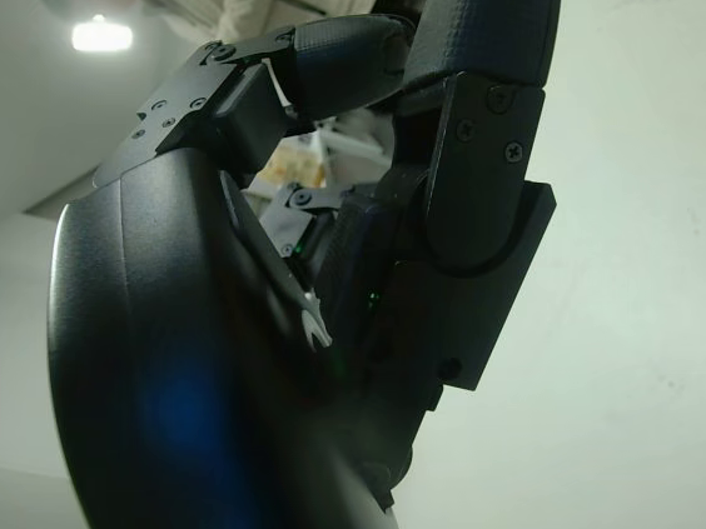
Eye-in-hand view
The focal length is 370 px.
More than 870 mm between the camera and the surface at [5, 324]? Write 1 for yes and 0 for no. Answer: 1
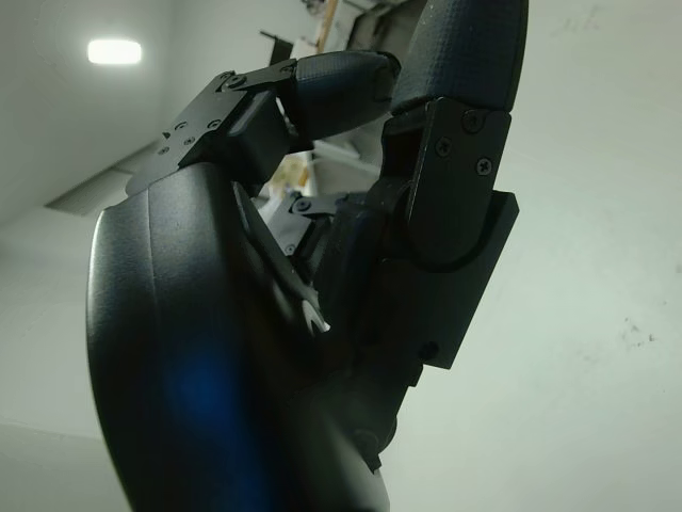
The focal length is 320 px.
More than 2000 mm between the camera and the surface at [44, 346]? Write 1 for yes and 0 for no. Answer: 0
